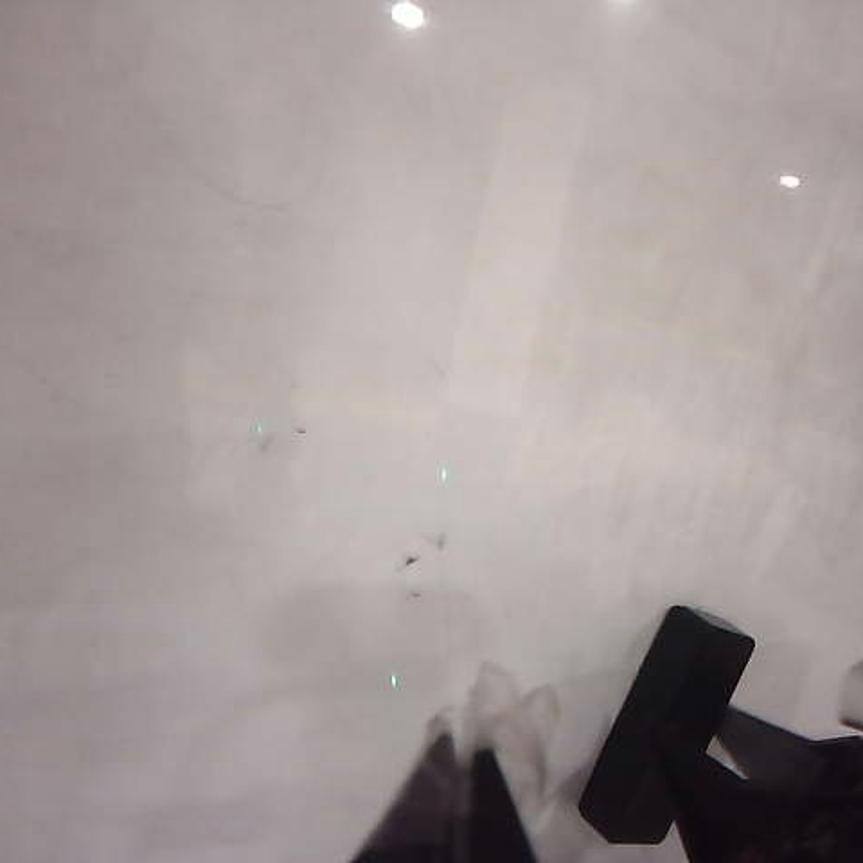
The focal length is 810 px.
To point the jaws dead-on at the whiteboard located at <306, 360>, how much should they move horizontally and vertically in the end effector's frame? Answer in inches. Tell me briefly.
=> Move the gripper 2.7 inches left and 1.3 inches down.
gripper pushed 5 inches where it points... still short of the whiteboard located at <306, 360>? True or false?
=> True.
